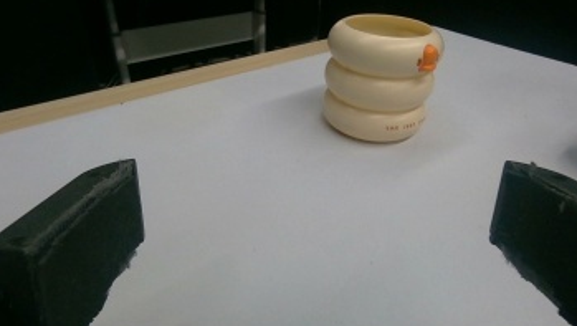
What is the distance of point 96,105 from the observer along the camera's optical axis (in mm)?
424

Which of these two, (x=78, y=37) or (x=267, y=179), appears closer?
(x=267, y=179)

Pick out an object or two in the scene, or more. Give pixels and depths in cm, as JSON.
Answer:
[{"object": "holder", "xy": [382, 76], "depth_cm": 30.2}]

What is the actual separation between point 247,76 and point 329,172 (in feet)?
0.71

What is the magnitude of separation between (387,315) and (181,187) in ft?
0.56

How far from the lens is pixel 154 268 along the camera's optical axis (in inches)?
8.60

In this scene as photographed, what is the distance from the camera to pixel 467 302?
0.21 meters

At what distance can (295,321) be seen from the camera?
0.644 ft

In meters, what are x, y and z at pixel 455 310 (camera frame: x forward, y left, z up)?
(0.207, -0.095, -0.083)

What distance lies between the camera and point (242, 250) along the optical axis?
234 mm

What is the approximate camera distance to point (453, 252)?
24.0 cm

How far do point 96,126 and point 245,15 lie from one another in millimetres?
1655

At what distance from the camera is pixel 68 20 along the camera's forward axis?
120.1cm

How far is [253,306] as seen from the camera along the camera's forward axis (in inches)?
7.96

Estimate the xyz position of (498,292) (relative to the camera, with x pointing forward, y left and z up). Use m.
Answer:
(0.217, -0.125, -0.077)

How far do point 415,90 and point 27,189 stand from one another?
32.3 centimetres

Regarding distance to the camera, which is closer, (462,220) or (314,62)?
(462,220)

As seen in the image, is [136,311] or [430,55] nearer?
[136,311]
